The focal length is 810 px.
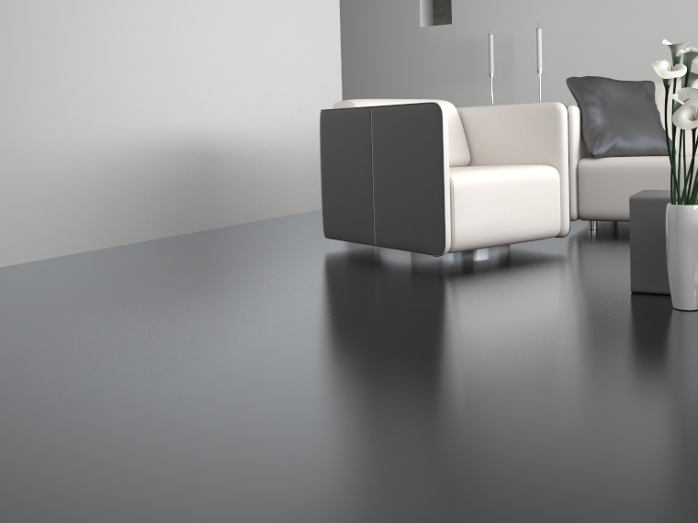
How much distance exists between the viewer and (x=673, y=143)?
89.2 inches

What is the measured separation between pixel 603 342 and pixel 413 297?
2.51 feet

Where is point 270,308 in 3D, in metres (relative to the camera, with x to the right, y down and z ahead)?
(-0.25, 0.15, 2.60)

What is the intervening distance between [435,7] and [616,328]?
566 cm

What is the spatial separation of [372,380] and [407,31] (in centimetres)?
583

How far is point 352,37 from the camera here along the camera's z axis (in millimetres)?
7441

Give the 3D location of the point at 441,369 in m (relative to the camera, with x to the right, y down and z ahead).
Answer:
(0.21, 0.24, 1.89)

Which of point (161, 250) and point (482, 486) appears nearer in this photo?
point (482, 486)

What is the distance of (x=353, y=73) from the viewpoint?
750cm

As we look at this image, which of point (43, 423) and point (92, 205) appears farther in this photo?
point (92, 205)

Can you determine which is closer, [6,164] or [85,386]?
[85,386]

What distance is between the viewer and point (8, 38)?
3.55m

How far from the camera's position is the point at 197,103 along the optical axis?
15.2 feet

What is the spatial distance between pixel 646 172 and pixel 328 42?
107 inches

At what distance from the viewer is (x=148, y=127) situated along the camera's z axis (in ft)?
14.2

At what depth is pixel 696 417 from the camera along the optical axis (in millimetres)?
1529

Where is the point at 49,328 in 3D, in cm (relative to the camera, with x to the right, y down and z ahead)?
(-87, 19, 244)

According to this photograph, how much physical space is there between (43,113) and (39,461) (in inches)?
104

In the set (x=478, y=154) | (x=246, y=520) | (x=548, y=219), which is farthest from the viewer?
(x=478, y=154)

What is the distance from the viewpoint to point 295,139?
5.50 m

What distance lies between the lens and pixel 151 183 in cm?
438

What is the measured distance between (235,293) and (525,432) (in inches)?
61.6

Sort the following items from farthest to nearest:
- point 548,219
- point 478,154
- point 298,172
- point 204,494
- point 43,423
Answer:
point 298,172 → point 478,154 → point 548,219 → point 43,423 → point 204,494
